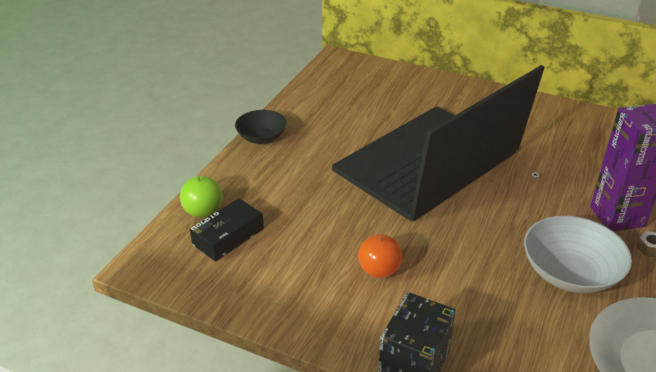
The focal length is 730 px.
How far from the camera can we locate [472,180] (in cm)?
134.3

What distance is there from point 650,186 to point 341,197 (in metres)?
0.52

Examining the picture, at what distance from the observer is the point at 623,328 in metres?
1.07

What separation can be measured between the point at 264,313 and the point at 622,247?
57.3cm

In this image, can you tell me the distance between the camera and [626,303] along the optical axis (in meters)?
1.09

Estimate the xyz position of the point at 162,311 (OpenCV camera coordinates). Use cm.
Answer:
(-25.7, 19.5, 112.4)

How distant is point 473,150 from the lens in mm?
1273

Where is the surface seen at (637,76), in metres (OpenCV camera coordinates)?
(0.636, -0.225, 1.489)

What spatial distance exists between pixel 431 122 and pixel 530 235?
39.3 centimetres

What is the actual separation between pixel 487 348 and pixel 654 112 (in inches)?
18.31

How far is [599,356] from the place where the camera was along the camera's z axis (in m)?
1.01

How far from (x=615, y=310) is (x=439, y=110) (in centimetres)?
59.5

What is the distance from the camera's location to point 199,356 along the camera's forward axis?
1923mm

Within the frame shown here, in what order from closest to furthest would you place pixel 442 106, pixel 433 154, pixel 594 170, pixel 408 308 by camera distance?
pixel 408 308
pixel 433 154
pixel 594 170
pixel 442 106

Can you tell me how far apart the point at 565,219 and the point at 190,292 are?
0.62 metres

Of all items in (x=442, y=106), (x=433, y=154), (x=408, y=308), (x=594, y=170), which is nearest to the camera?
(x=408, y=308)

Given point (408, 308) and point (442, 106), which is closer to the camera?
point (408, 308)

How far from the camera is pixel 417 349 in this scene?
928 mm

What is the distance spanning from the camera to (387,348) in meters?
0.95

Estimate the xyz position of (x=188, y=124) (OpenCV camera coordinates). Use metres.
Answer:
(-0.537, -0.237, 2.789)

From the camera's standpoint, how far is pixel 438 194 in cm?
127.1

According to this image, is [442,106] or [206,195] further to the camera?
[442,106]

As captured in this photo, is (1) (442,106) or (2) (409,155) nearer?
(2) (409,155)
